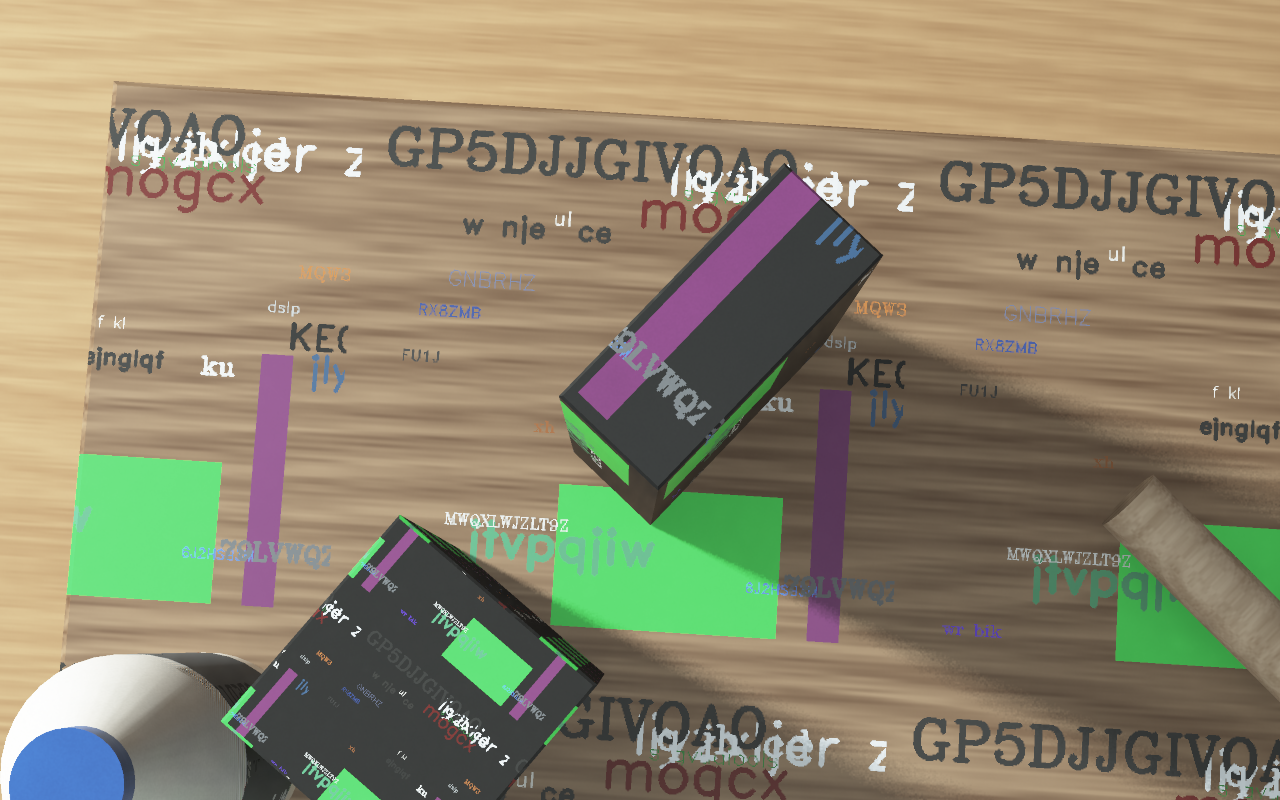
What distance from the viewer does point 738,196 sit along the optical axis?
786 mm

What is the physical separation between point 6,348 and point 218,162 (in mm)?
720

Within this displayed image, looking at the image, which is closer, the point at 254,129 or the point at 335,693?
the point at 335,693

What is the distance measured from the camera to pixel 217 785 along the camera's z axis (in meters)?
0.623

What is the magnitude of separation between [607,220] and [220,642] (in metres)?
0.202

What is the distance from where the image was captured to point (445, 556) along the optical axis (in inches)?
22.24

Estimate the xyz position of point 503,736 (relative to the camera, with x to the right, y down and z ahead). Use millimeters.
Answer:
(-35, 86, 560)

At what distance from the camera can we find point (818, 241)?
0.604 m

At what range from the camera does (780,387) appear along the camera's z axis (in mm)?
761

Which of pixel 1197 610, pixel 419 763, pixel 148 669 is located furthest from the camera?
pixel 1197 610

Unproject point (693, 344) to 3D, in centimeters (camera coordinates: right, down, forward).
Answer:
(1.5, -1.5, 60.1)

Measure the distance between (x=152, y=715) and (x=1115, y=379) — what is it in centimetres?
36.1

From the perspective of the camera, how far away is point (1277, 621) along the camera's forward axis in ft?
2.448

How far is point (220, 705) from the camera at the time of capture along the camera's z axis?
638mm

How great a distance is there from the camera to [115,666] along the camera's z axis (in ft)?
2.057

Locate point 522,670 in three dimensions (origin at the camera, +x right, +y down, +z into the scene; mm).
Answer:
(-30, 69, 562)

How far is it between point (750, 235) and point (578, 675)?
13.2 centimetres

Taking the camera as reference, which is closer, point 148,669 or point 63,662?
point 148,669

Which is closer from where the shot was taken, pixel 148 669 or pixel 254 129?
pixel 148 669

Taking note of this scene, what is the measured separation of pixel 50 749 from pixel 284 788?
6.64 inches

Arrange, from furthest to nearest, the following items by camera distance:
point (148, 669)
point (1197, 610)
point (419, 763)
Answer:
1. point (1197, 610)
2. point (148, 669)
3. point (419, 763)

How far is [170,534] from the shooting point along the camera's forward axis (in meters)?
0.771

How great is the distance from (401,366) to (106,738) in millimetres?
232
